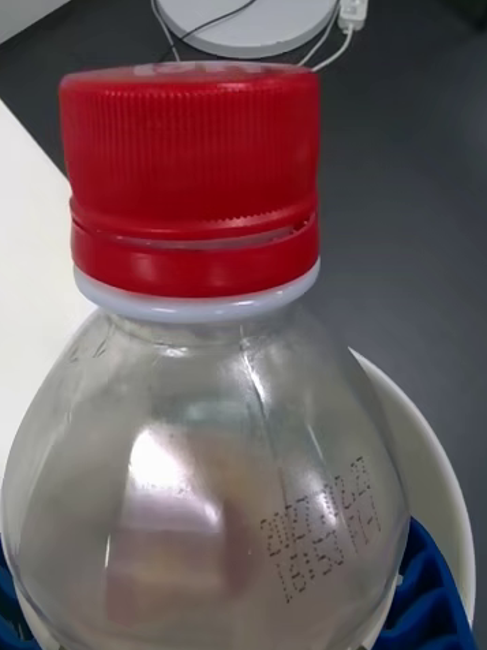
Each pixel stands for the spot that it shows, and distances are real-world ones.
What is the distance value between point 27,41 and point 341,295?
1.252m

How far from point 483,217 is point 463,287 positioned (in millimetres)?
208

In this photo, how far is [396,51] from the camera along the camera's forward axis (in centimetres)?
157.3

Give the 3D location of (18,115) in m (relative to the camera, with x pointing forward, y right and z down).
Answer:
(1.496, -0.649, -0.605)

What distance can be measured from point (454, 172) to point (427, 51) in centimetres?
43.6

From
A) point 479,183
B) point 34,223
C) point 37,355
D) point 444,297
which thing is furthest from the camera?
point 479,183

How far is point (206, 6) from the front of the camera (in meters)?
1.585

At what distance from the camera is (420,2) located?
1.648 m

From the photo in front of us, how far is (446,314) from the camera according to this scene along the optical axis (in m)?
1.261

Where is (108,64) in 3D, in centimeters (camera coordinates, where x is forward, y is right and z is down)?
(156.5, -40.3, -77.8)

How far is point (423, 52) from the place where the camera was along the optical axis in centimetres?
156.9

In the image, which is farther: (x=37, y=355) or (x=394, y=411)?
(x=37, y=355)

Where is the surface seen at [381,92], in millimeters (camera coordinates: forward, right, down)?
(1513, 385, -653)

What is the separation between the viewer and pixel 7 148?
22.64 inches

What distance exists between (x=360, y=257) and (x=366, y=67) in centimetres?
62.6

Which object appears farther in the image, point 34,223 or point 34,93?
point 34,93

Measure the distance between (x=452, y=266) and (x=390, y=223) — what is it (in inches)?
7.10

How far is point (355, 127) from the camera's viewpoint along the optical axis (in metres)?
1.467

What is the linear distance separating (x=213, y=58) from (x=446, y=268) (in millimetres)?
909

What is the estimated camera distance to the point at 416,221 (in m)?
1.353

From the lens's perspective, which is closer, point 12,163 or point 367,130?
point 12,163

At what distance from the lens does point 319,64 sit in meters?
1.550

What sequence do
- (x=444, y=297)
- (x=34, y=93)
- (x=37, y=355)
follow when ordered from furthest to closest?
(x=34, y=93) → (x=444, y=297) → (x=37, y=355)
